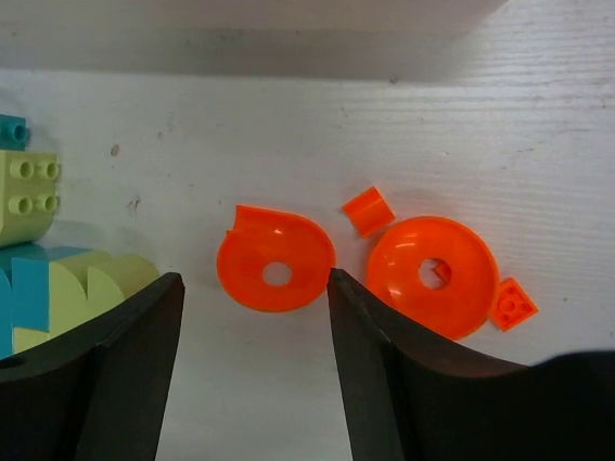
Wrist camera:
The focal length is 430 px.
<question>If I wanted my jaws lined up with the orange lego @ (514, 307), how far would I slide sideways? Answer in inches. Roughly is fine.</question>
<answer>Right 4 inches.</answer>
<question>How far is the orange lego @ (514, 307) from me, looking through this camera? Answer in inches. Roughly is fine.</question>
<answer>7 inches.</answer>
